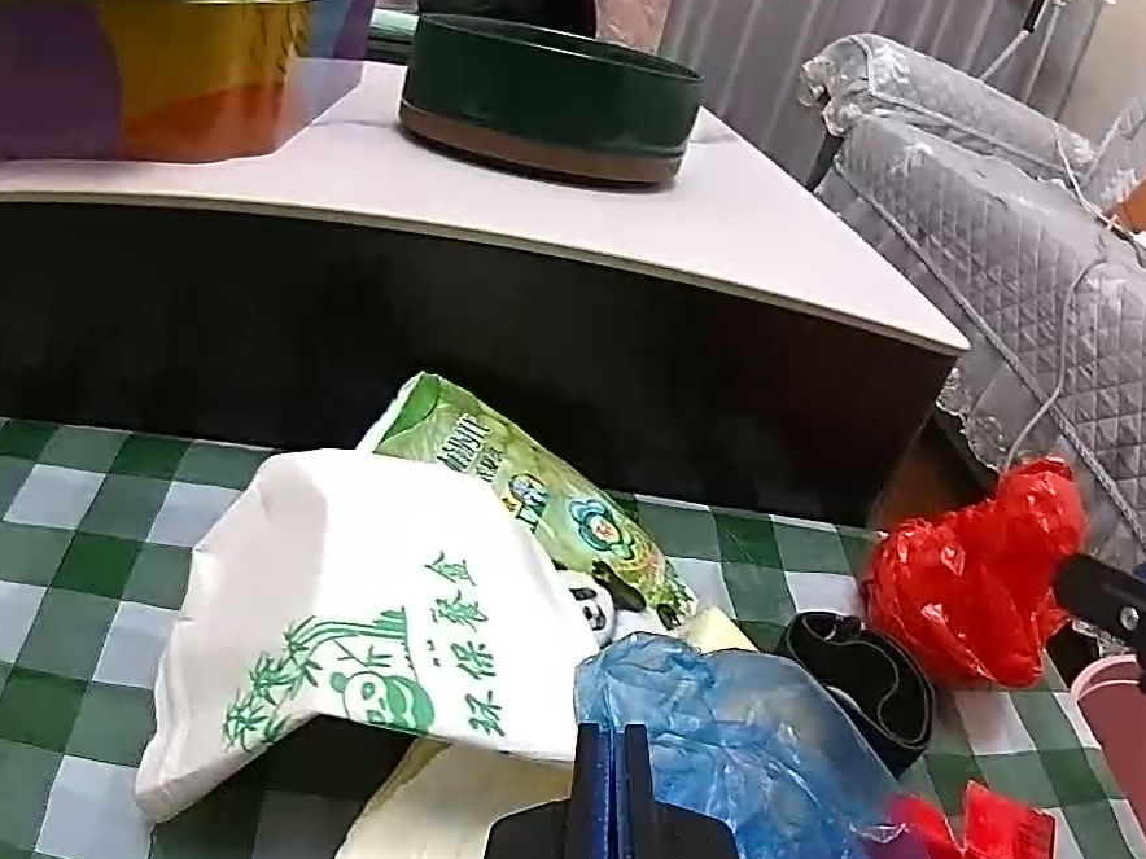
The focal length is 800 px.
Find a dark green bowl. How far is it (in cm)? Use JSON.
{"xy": [501, 92], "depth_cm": 28.9}
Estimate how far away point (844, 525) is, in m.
0.350
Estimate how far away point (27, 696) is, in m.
0.181
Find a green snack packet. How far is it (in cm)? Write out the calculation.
Location: (436, 419)
Endpoints: (389, 406), (681, 579)
Apparent size = √((681 − 389)² + (579 − 406)²) = 339 px
Real size ≈ 11.3 cm
Depth = focal length × real size ÷ apparent size = 800 × 11.3 ÷ 339 = 26.7 cm
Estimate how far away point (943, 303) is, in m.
1.113
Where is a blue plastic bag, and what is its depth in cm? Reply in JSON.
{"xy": [753, 746], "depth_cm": 14.0}
